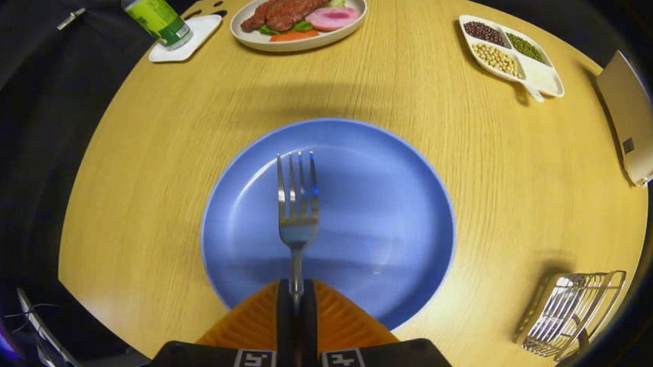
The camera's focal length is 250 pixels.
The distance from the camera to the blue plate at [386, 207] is 8.0in.
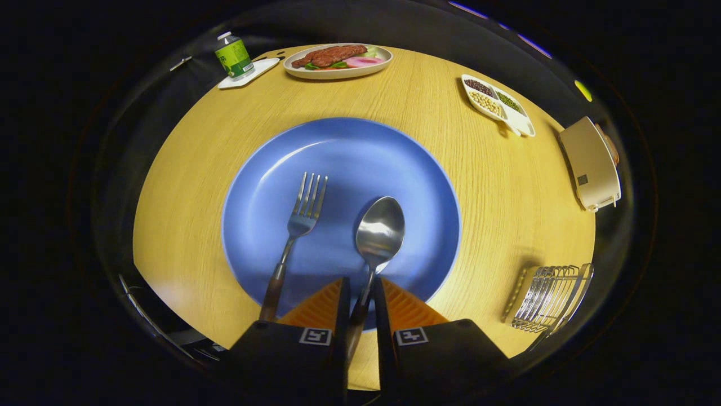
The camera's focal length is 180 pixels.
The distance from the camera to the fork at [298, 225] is 6.1in.
